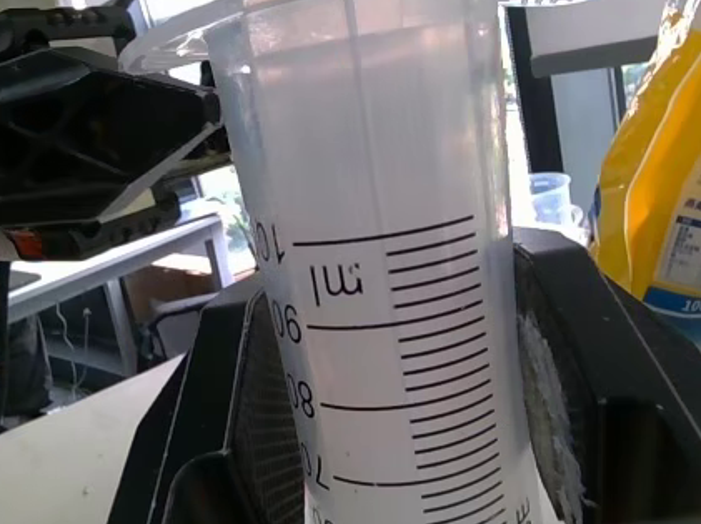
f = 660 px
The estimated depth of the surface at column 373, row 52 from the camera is 2.8in.
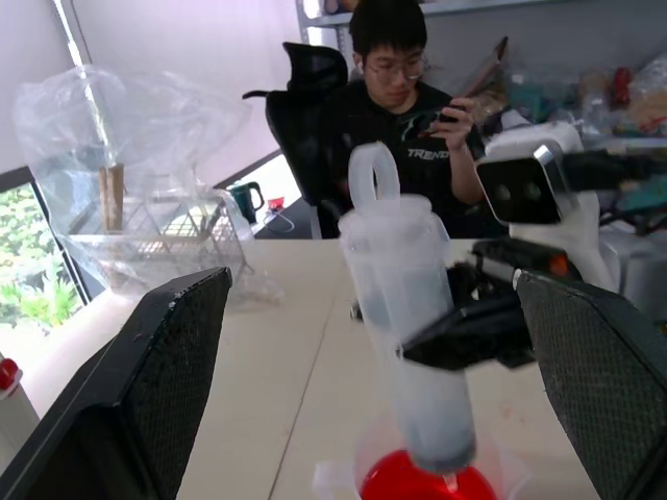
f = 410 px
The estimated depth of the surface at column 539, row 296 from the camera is 3.7in.
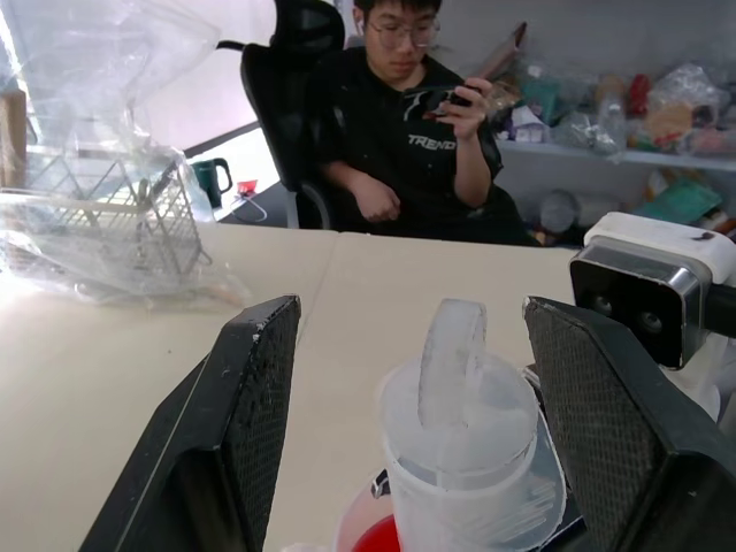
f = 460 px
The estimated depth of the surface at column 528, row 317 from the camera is 4.0in.
